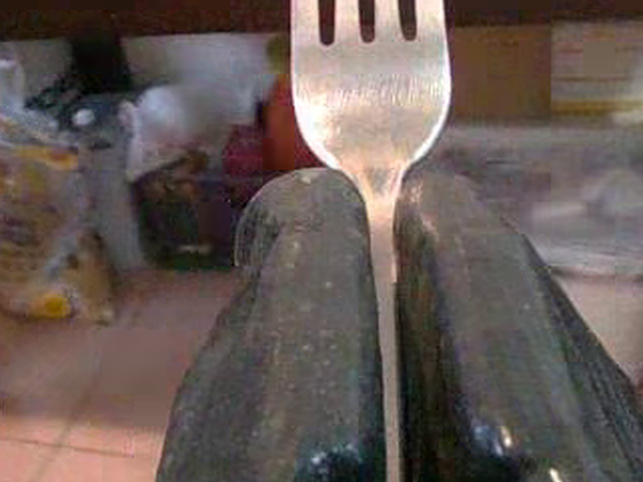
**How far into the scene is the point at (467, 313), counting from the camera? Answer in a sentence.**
The range from the camera to the point at (467, 313) is 2.7 in.

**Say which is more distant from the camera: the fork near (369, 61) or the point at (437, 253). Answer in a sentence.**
Of the fork near (369, 61) and the point at (437, 253), the one farther from the camera is the fork near (369, 61).

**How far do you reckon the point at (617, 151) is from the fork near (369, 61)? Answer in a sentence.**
Between the point at (617, 151) and the fork near (369, 61), the distance is 40.6 in.

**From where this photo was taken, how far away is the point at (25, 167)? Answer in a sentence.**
The camera sees the point at (25, 167) at a depth of 46.9 in.

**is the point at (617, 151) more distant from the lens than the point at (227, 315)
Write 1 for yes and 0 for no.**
1

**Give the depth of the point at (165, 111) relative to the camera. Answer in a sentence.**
The point at (165, 111) sits 51.2 in from the camera.

